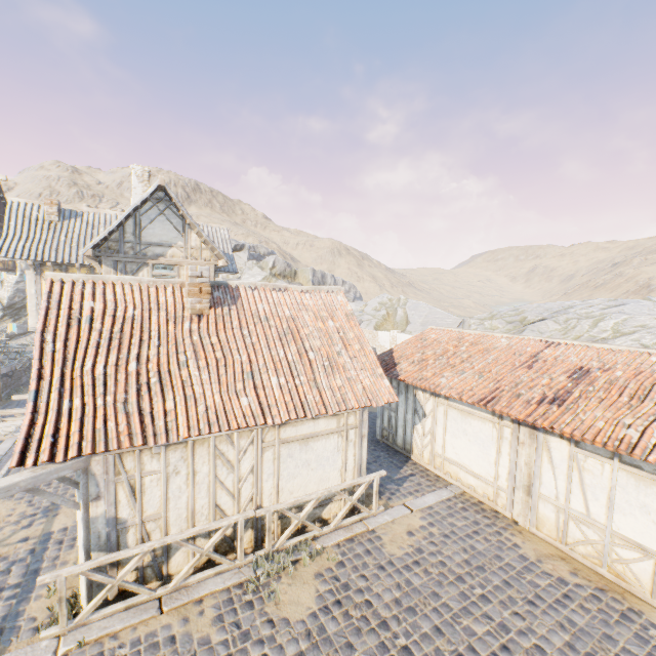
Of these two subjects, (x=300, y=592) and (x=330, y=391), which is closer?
(x=300, y=592)

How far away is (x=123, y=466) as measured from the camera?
5.82 m

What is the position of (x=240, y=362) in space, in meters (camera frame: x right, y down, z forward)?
(-2.06, 0.81, 7.70)

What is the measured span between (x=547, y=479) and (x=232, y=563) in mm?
7387

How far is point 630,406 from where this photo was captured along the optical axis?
22.5 feet

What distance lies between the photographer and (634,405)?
6867mm

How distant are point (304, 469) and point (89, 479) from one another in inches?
165

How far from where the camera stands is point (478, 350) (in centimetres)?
1129

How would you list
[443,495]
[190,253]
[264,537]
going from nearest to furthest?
[264,537] < [443,495] < [190,253]

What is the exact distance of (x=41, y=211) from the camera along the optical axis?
52.5 ft

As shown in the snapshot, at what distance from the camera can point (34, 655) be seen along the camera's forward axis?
5.05 metres

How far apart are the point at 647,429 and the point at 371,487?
6687 mm

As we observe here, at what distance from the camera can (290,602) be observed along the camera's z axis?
6.12 metres

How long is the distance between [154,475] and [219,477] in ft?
4.05

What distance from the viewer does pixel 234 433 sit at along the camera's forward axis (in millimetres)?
6805

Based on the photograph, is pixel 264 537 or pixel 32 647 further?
pixel 264 537

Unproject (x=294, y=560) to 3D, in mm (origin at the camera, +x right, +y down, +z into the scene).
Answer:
(-720, 5018, 7090)

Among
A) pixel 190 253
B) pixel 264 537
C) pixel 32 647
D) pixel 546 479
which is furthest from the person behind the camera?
pixel 190 253

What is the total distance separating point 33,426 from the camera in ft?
17.8

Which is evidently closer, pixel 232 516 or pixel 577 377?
pixel 232 516

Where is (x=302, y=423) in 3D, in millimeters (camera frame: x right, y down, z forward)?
(-581, 2219, 7594)

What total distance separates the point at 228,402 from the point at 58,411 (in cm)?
285

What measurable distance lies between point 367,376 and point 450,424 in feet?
11.6
